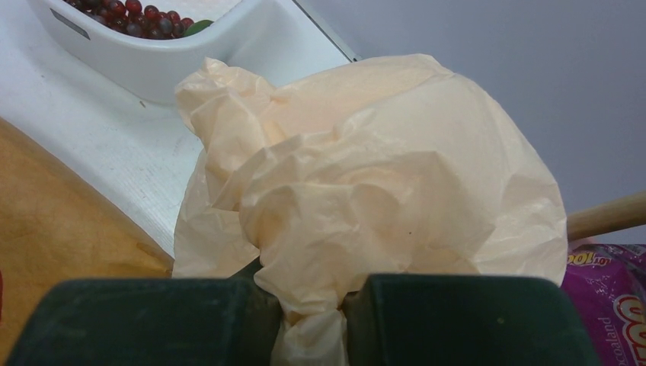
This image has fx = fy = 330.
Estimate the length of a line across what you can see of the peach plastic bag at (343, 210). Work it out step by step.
True size: about 15.7 cm
Opposite edges: (179, 214), (562, 205)
Size in pixels = sqrt((562 - 179)^2 + (214 - 205)^2) = 383 px
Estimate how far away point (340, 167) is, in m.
0.070
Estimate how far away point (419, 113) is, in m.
0.081
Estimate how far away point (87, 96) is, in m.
0.444
